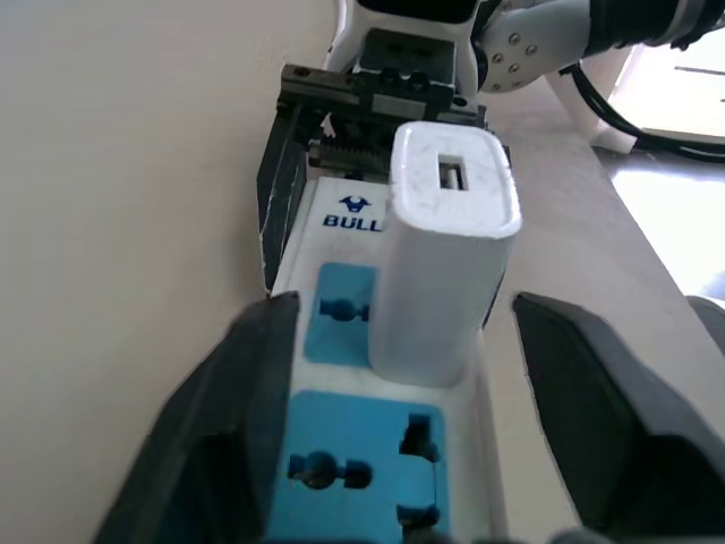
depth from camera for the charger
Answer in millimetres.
Roughly 78 millimetres.
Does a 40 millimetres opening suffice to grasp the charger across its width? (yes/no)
Yes.
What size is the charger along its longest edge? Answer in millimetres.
Roughly 59 millimetres.
